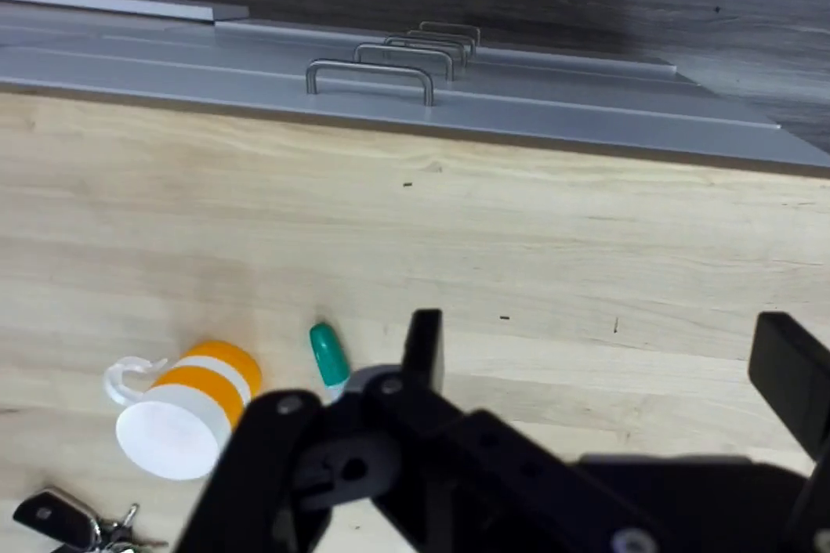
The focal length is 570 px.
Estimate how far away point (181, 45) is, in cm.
70.8
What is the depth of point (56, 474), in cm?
55.2
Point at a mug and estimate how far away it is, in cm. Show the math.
Position in the image: (176, 422)
Edge pixels: (178, 359), (201, 476)
Span in pixels = sqrt((201 - 178)^2 + (476 - 359)^2) = 119 px
Real span: about 8.9 cm
Depth = focal length * real span / span in pixels = 570 * 8.9 / 119 = 42.6 cm
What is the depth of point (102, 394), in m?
0.505
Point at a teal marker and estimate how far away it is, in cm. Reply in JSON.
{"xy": [329, 356], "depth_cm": 45.1}
